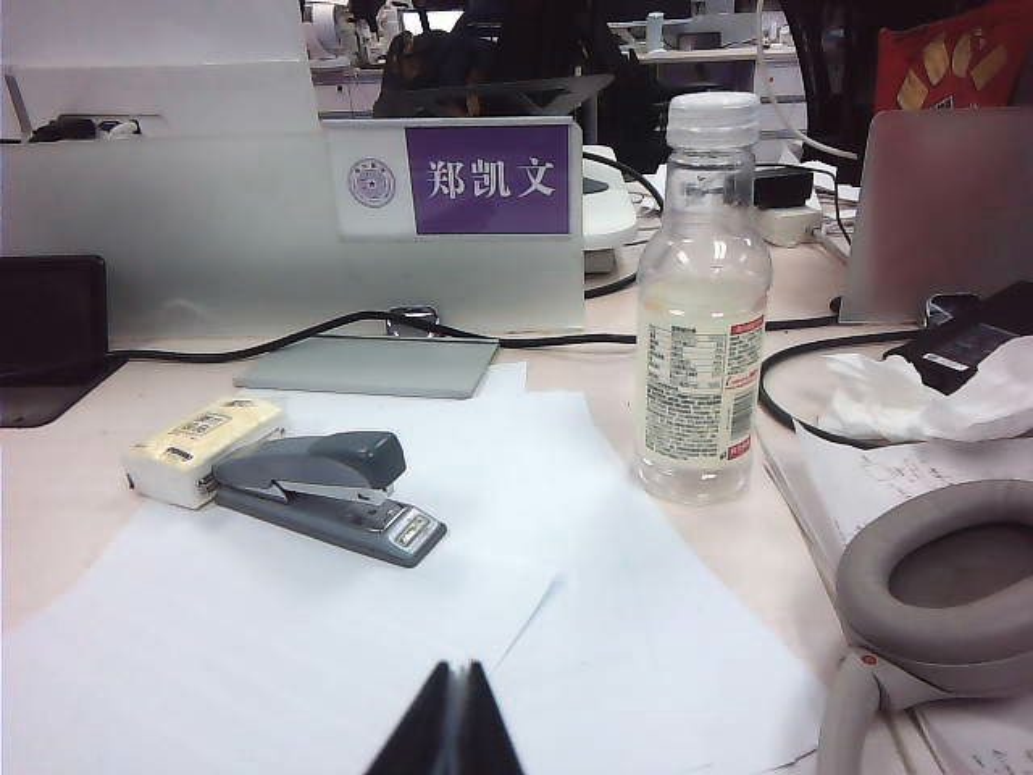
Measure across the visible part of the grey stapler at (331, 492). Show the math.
Real size ≈ 6.1 cm
Edges: (316, 538), (352, 431)
Size in pixels = √((352 − 316)² + (538 − 431)²) = 113 px
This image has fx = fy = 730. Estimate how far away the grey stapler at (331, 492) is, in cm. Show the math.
Distance from the camera = focal length × real size ÷ size in pixels = 730 × 6.1 ÷ 113 = 39.4 cm
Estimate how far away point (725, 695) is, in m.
0.287
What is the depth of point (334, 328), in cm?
62.2
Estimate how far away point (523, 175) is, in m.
0.552
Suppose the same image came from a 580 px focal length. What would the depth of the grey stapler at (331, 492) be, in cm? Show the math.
Distance from the camera = focal length × real size ÷ size in pixels = 580 × 6.1 ÷ 113 = 31.3 cm
